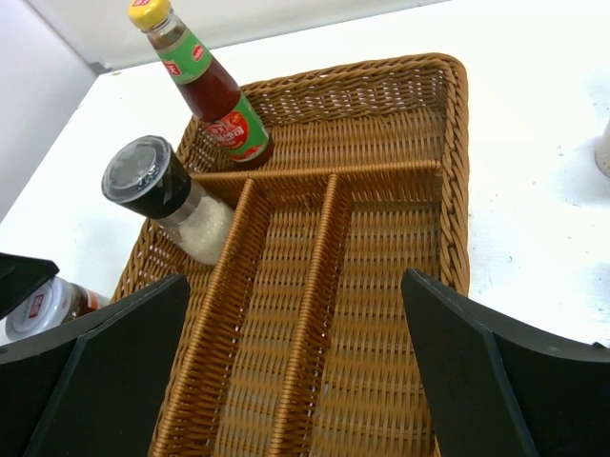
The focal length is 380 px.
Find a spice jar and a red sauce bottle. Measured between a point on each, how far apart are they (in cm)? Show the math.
Spice jar: at (58, 302), depth ≈ 32.2 cm
Red sauce bottle: at (216, 102), depth ≈ 34.7 cm
Offset in the image plane ≈ 22.4 cm
Depth offset = 34.7 - 32.2 = 2.5 cm
Total distance = √(offset in the image plane² + depth offset²) = √(22.4² + 2.5²) = 22.5 cm
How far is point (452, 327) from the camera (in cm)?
9.6
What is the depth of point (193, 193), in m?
0.313
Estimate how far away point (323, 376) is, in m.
0.286
